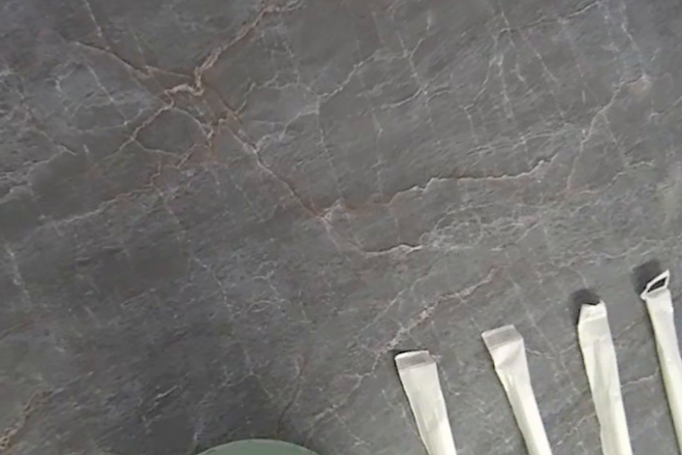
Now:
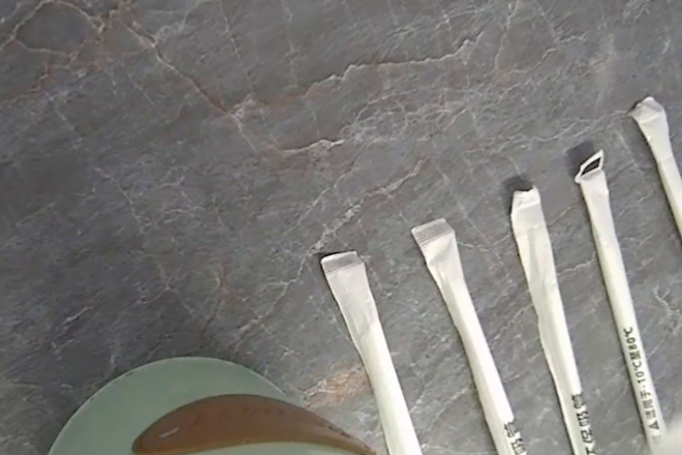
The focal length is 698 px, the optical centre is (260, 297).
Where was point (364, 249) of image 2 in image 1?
[436, 349]
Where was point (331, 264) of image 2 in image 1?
[404, 361]
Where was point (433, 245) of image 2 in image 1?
[502, 350]
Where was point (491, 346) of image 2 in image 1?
[553, 452]
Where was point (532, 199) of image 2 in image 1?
[599, 312]
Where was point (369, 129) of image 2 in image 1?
[446, 238]
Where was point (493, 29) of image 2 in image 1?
[567, 152]
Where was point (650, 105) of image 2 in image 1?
out of view
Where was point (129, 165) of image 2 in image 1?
[225, 258]
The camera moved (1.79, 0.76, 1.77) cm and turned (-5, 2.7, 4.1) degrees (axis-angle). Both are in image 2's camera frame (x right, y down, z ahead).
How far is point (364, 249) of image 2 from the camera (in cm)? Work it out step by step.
Match in image 1: (436, 349)
Lens distortion: small
Without the rotation = (436, 349) rotated by (5, -2.7, -4.1) degrees = (402, 276)
Parallax in x = 402 - 364 = 38 px
Pixels from centre = 402 - 260 = 142 px
Depth = (focal length × move right - pixels from centre × move ahead) / parallax = (698 × 1.79 - 142 × 1.77) / 38 = (1249.42 - 251.34) / 38 = 998.08 / 38 = 26.3 cm
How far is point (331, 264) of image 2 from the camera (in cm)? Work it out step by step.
Match in image 1: (404, 361)
Lens distortion: small
Without the rotation = (404, 361) rotated by (5, -2.7, -4.1) degrees = (372, 291)
Parallax in x = 372 - 331 = 41 px
Pixels from centre = 372 - 260 = 112 px
Depth = (focal length × move right - pixels from centre × move ahead) / parallax = (698 × 1.79 - 112 × 1.77) / 41 = (1249.42 - 198.24) / 41 = 1051.18 / 41 = 25.6 cm
